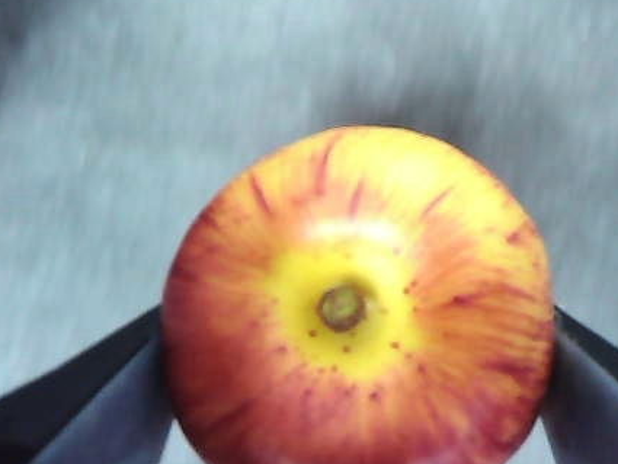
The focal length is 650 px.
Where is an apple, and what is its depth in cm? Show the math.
Location: (359, 313)
Opposite edges: (165, 345), (551, 303)
Apparent span = √((551 − 165)² + (345 − 303)²) = 388 px
Real span ≈ 6.2 cm
Depth = focal length × real span ÷ apparent span = 650 × 6.2 ÷ 388 = 10.4 cm
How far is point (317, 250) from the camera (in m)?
0.100
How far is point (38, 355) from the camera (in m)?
0.176
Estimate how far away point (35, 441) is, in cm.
8.5
